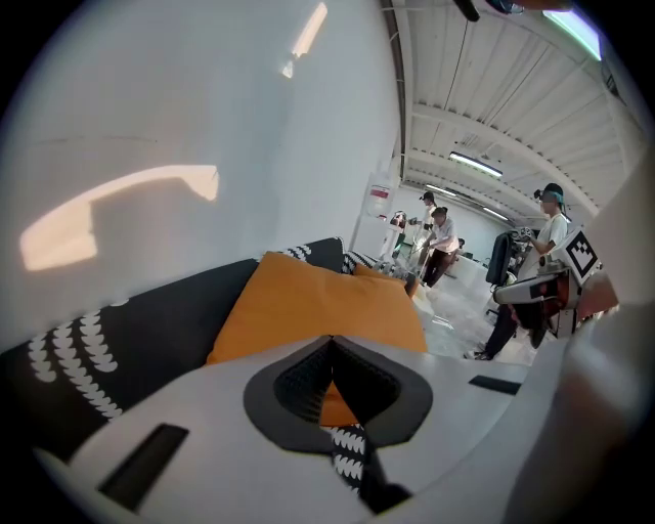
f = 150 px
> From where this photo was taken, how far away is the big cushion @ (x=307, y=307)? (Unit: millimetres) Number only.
324
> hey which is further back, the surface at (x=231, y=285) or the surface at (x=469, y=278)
surface at (x=469, y=278)
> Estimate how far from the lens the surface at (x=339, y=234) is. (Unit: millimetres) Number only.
1187
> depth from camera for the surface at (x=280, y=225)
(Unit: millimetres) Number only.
551
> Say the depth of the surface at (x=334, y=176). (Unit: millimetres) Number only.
772
